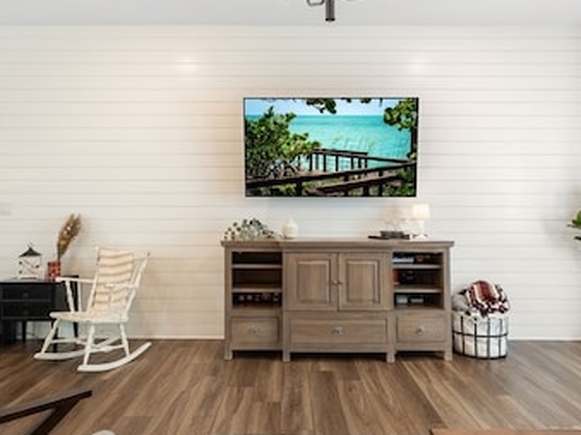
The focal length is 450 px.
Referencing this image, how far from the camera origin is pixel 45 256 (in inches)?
164

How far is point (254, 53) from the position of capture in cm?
415

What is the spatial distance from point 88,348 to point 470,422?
269 centimetres

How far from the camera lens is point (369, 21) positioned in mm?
4011

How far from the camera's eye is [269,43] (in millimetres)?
4150

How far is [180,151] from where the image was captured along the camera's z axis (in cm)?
417

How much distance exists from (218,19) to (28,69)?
1855 millimetres

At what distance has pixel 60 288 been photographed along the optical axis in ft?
12.9

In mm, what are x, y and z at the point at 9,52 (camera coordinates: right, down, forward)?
(-2618, -1552, 4167)

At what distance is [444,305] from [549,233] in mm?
1368

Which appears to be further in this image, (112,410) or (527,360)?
(527,360)

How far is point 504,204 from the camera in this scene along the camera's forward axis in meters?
4.12

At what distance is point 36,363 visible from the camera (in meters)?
3.58

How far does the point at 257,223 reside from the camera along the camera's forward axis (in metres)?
3.99

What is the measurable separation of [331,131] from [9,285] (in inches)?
120

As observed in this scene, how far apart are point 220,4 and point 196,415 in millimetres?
3108

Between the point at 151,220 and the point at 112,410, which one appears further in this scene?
the point at 151,220

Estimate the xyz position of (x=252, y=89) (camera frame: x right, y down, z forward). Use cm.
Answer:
(-35, -121, 416)

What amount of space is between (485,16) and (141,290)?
399 cm

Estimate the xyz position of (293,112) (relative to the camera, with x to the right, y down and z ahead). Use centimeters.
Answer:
(4, -94, 392)
